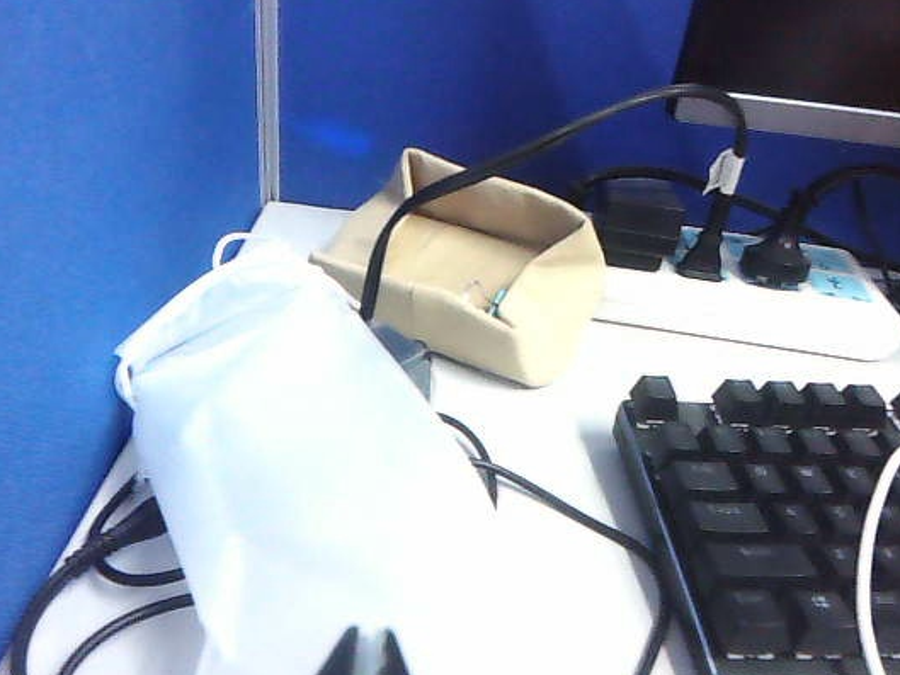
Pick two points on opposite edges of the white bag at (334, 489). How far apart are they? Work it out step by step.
True size ≈ 9.6 cm
Opposite edges: (168, 522), (468, 464)
Size in the image = √((468 - 168)² + (522 - 464)²) = 306 px
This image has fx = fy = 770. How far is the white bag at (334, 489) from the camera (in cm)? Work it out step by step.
Distance from the camera = focal length · true size / size in the image = 770 · 9.6 / 306 = 24.2 cm
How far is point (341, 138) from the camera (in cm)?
54.4
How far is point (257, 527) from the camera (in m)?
0.237
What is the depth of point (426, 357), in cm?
32.5
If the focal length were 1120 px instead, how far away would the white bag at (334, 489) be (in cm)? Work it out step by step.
Distance from the camera = focal length · true size / size in the image = 1120 · 9.6 / 306 = 35.1 cm
